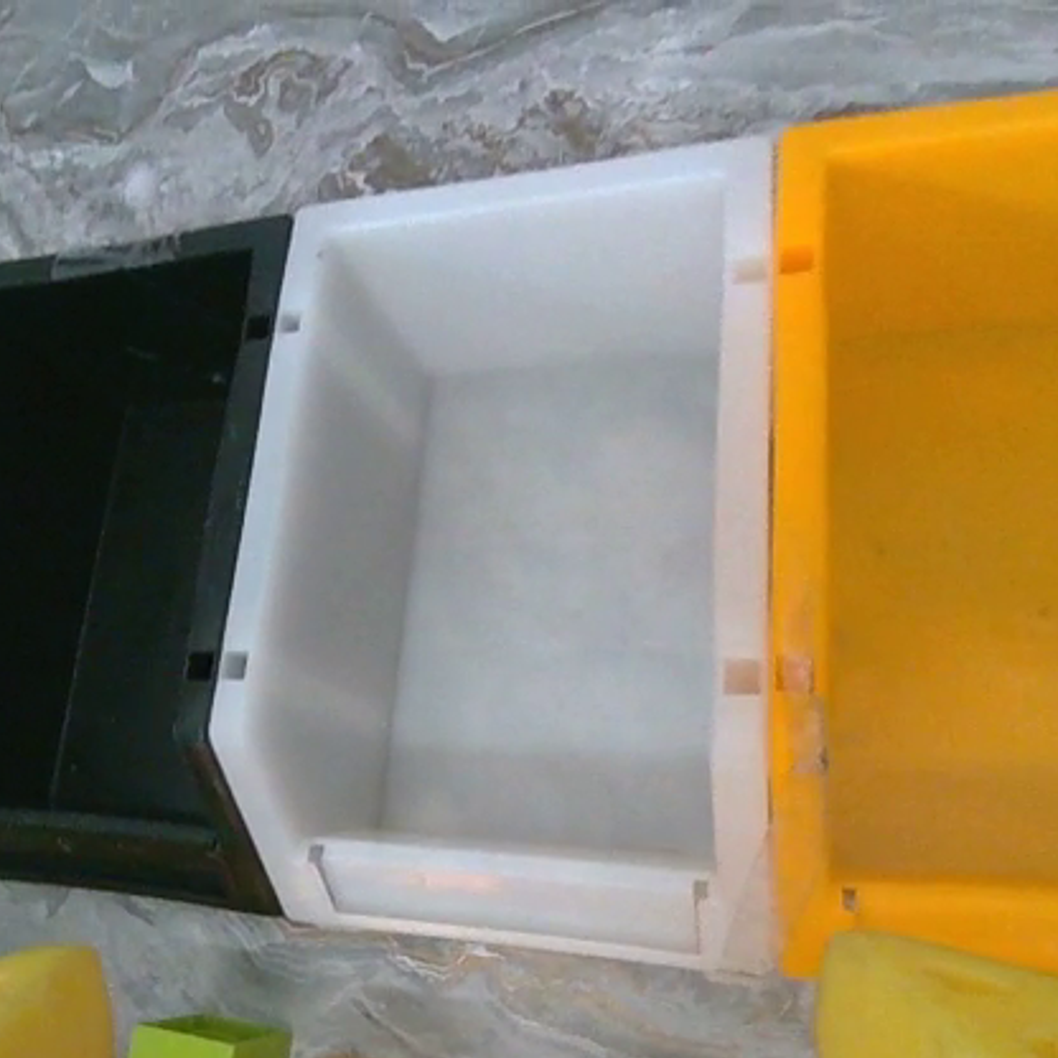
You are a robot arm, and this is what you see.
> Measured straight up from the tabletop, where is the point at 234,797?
About 0.064 meters
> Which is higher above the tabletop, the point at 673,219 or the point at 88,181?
The point at 673,219
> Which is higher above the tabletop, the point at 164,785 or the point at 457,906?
The point at 457,906
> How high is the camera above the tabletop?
About 0.269 meters
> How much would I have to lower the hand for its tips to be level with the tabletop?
About 0.175 meters
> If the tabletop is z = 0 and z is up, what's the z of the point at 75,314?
About 0.063 meters
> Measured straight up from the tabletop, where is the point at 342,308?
About 0.066 meters
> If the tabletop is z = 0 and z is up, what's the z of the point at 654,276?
About 0.048 meters
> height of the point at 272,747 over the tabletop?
About 0.072 meters
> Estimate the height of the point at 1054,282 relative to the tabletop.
About 0.029 meters
